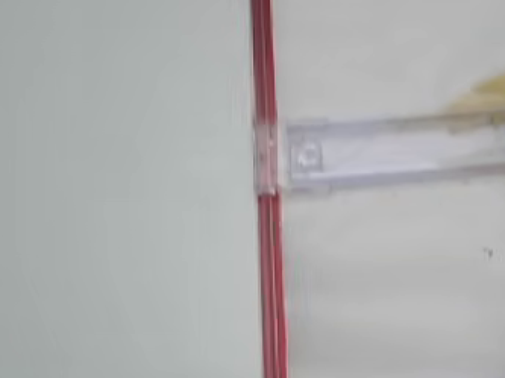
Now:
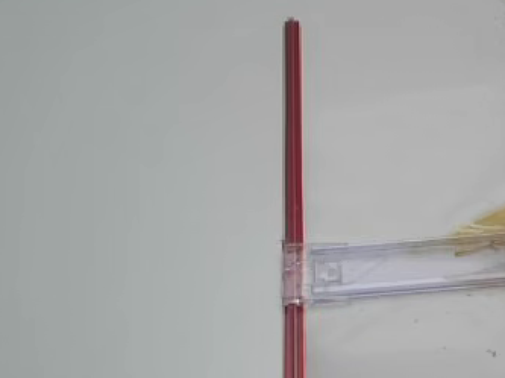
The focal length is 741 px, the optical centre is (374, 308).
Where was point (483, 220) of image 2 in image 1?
[481, 88]
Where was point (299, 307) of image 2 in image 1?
[275, 197]
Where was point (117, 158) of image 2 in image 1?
[52, 8]
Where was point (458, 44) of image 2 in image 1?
out of view
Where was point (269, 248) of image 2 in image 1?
[237, 127]
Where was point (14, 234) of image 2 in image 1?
out of view
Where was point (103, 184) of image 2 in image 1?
[38, 42]
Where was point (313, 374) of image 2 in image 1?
[292, 277]
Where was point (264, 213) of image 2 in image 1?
[229, 81]
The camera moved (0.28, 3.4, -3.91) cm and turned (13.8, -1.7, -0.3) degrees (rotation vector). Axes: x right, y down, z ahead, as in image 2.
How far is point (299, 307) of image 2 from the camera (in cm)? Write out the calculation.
Same point in image 1: (275, 197)
Lens distortion: small
Corrected for the turn = (275, 197) rotated by (-13.8, 1.7, 0.3) degrees = (298, 376)
Shift in y = 376 − 307 = 69 px
Pixels from centre = 376 − 308 = 68 px
Depth = (focal length × move down − pixels from centre × move ahead) / shift = (741 × 3.4 − 68 × (-3.91)) / 69 = (2519.4 − (-265.88)) / 69 = 2785.28 / 69 = 40.4 cm
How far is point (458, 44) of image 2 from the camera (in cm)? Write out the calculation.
Same point in image 1: out of view, so can't triangulate
Depth ≈ 51.2 cm
